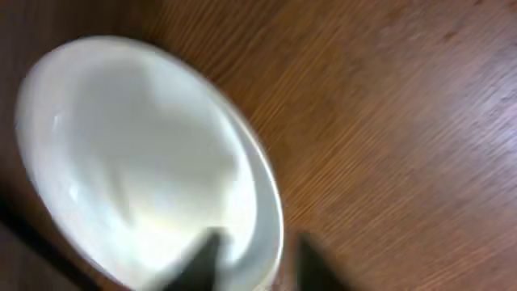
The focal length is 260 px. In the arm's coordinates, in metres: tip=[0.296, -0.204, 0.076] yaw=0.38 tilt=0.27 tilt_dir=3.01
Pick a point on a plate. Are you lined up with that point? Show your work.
Plate: at (148, 166)
Where the gripper would land: (287, 159)
Offset right in the image ≈ -0.109 m
Offset up in the image ≈ -0.016 m
Image right, in the arm's axes = (cos(yaw), sin(yaw)) = (cos(0.38), sin(0.38)) = (0.929, 0.371)
Image up, in the arm's axes = (-sin(yaw), cos(yaw)) = (-0.371, 0.929)
Move = offset right * image right + offset up * image up = -0.109 * (0.929, 0.371) + (-0.016) * (-0.371, 0.929) = (-0.095, -0.055) m
Target = tip + move = (0.296, -0.204) + (-0.095, -0.055) = (0.201, -0.259) m
Length of the move = sqrt((-0.095)^2 + (-0.055)^2) = 0.110 m
Lined up (within 0.02 m)? 0.110 >= 0.02, so no
